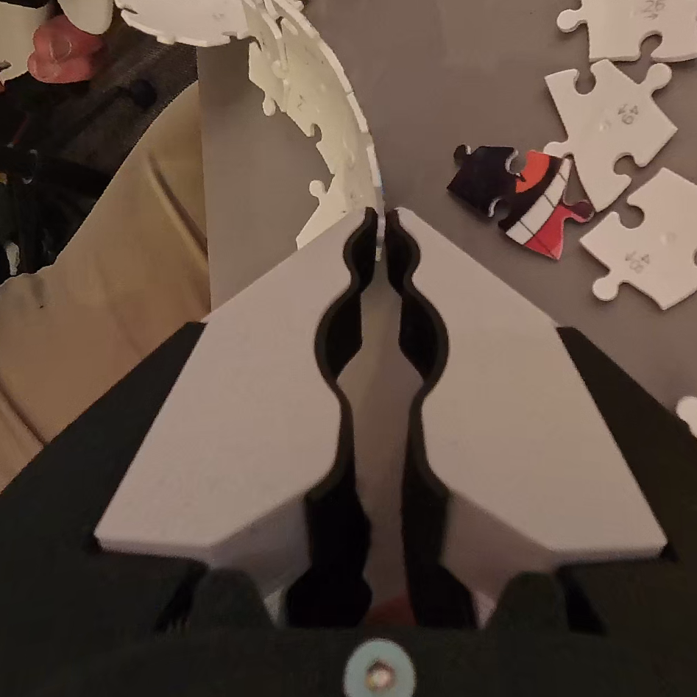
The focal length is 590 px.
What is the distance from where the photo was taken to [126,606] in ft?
0.207

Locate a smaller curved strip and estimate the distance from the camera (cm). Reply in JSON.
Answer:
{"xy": [321, 100], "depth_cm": 15.7}

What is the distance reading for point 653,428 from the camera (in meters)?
0.078

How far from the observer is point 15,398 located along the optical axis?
379 millimetres

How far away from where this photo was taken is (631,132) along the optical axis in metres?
0.137

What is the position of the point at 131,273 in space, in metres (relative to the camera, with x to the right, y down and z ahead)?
(-0.133, -0.049, 0.369)

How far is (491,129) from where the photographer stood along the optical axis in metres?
0.163

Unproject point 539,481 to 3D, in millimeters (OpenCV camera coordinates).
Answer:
(23, 15, 72)

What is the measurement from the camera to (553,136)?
0.152 m

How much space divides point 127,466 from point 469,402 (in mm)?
44

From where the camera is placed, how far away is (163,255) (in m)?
0.362

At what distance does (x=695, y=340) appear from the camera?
0.130 metres

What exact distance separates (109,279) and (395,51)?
25.7 centimetres

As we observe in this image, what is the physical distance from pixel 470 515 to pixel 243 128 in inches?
8.04
